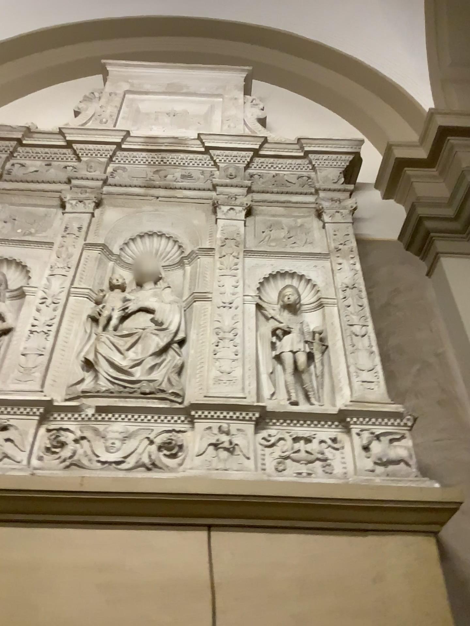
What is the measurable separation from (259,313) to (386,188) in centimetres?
132

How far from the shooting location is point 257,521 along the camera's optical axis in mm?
1667

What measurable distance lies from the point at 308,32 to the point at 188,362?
112 inches

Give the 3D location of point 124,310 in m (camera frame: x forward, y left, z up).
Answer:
(2.32, 0.49, 0.00)

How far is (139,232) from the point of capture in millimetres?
2715

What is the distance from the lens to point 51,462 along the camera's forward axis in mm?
1795

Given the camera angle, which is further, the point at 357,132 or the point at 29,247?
the point at 357,132

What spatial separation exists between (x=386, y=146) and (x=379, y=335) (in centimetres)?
122

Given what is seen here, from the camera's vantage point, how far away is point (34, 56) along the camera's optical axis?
3783 mm

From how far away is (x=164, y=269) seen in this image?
2566 millimetres

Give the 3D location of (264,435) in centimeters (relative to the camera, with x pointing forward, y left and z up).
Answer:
(191, -10, -45)

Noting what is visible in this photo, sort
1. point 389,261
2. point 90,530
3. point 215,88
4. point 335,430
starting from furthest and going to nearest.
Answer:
point 215,88
point 389,261
point 335,430
point 90,530

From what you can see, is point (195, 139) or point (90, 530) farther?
point (195, 139)

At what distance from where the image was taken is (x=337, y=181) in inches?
120

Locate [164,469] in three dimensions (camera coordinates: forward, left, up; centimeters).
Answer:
(179, 25, -54)

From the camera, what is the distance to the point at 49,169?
2955mm

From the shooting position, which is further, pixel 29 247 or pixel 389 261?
pixel 389 261

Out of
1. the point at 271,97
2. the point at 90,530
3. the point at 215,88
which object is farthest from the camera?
the point at 271,97

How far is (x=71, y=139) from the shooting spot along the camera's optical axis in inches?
119

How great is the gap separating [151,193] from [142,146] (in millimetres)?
365

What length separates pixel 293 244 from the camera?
105 inches

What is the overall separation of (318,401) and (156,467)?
709 mm

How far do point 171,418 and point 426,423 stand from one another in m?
1.08
